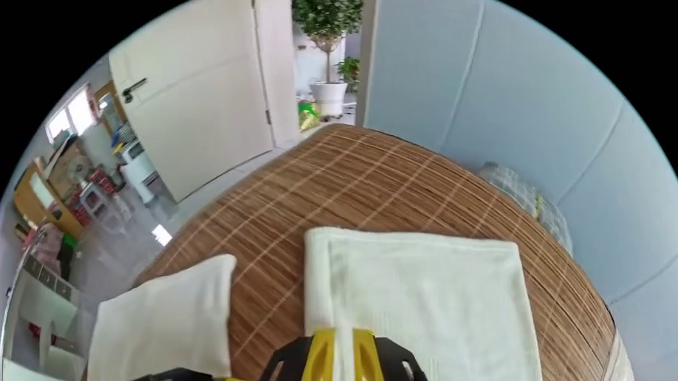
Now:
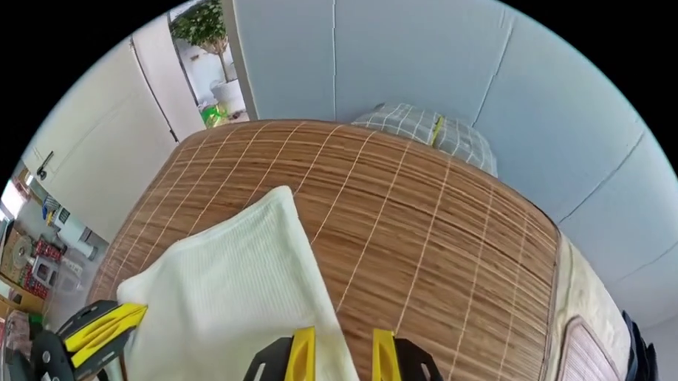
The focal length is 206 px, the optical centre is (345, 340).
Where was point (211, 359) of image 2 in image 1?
hidden
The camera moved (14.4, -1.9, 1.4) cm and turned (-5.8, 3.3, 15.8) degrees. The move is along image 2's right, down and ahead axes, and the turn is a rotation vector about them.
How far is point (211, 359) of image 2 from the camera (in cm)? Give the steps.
In image 1: hidden, so can't triangulate
Estimated depth ≈ 15.0 cm
